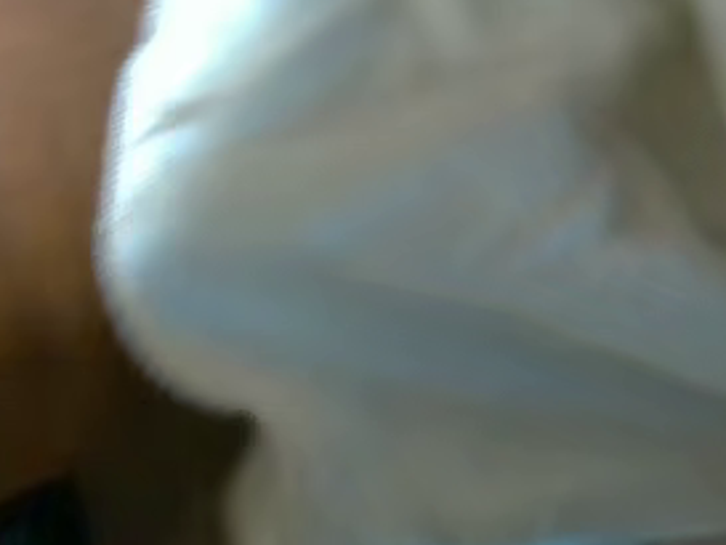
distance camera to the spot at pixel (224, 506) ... 4.6 in
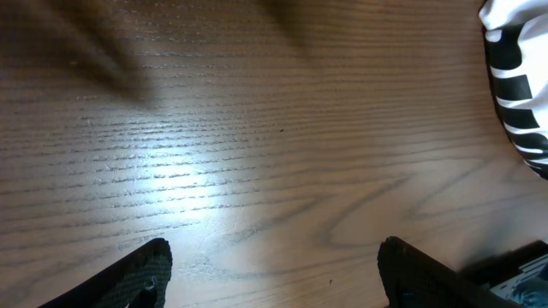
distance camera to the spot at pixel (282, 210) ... 7.6 in
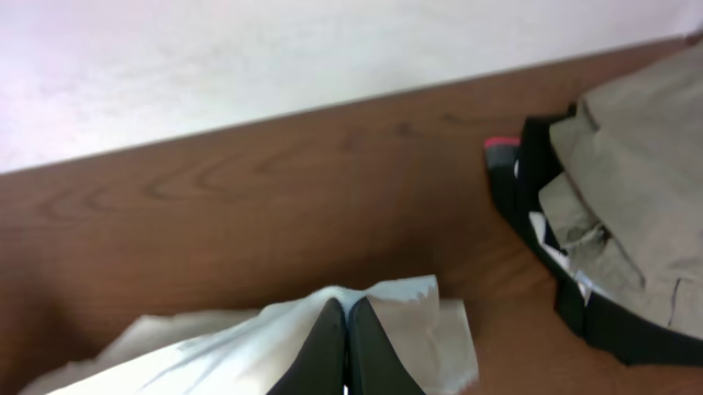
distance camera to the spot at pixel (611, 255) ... 12.9 in
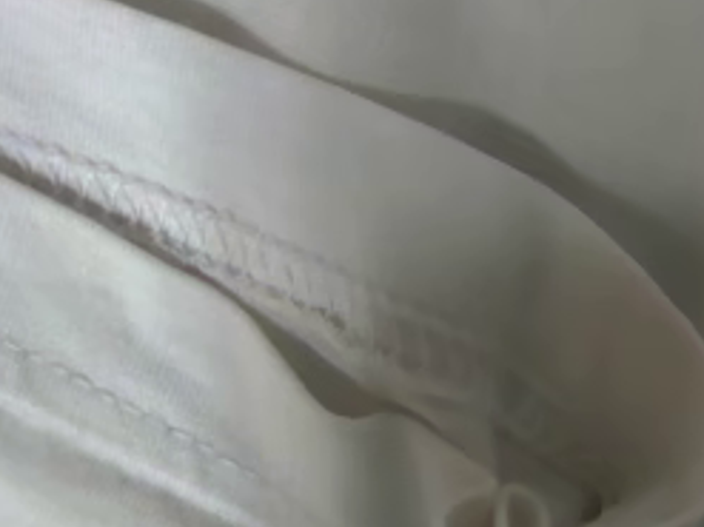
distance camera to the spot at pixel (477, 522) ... 3.4 in
